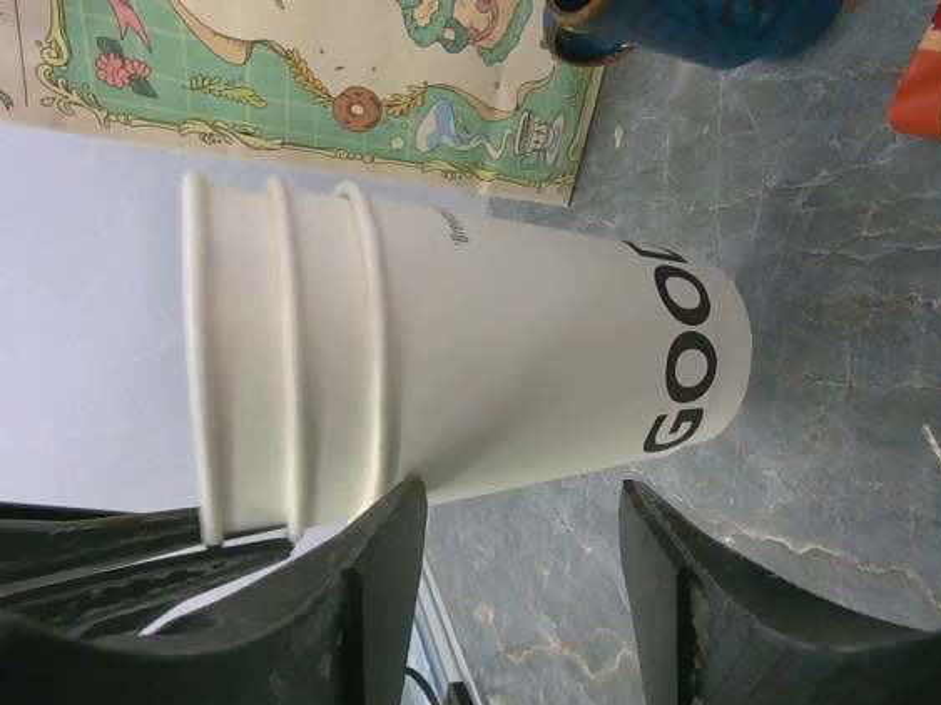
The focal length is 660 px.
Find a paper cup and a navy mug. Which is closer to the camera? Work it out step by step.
Paper cup: at (380, 343), depth: about 12.8 cm
Navy mug: at (722, 34), depth: about 19.3 cm
Compare the depths: 12.8 < 19.3
Answer: paper cup
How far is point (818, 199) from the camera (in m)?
0.21
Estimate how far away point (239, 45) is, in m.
0.26
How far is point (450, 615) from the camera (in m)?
0.52
